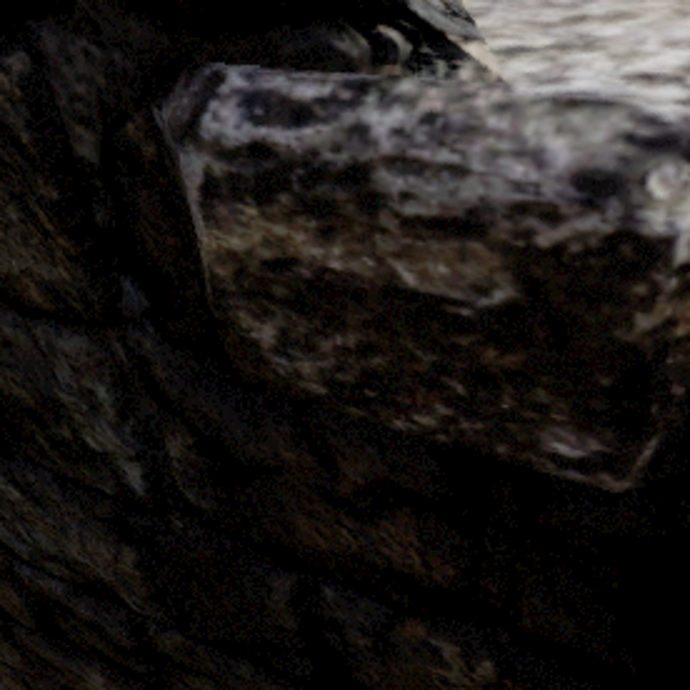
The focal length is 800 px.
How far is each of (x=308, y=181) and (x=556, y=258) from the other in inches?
10.8

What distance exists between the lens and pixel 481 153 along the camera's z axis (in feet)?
2.49

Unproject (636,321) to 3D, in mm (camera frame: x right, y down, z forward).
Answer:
(276, -18, 767)

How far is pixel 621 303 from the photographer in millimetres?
765

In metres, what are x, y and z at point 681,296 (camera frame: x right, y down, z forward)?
(0.31, -0.04, 0.75)

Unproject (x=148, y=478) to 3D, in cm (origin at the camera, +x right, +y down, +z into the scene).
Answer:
(-39, 27, 155)

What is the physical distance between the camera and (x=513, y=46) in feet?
2.75

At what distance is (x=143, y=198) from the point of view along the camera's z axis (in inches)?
43.4

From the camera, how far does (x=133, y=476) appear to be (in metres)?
1.57

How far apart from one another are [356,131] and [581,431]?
1.30 ft

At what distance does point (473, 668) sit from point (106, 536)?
0.91 meters

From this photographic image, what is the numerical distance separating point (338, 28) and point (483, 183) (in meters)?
0.22

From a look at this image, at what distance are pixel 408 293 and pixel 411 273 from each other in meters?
0.03

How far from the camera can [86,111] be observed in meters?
1.06

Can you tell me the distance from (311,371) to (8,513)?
1.34m

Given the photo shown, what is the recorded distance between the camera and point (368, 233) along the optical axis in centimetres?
87

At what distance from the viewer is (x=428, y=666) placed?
1441 mm

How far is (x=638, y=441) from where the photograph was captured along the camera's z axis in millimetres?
855
